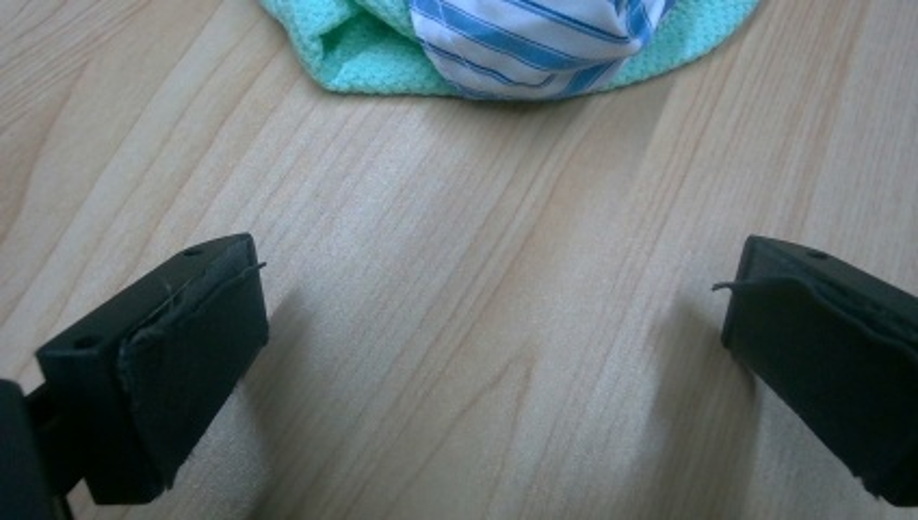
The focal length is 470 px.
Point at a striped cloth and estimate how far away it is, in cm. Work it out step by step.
Pixel: (531, 42)
Endpoints: (423, 49), (641, 49)
Size in pixels = 641 - 423 = 218 px
Physical size ≈ 4.7 cm
Depth = focal length · physical size / size in pixels = 470 · 4.7 / 218 = 10.1 cm
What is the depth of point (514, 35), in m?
0.10
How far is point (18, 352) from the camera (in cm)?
9.4
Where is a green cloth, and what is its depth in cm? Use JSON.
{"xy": [358, 50], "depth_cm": 12.0}
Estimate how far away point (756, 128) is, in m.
0.12
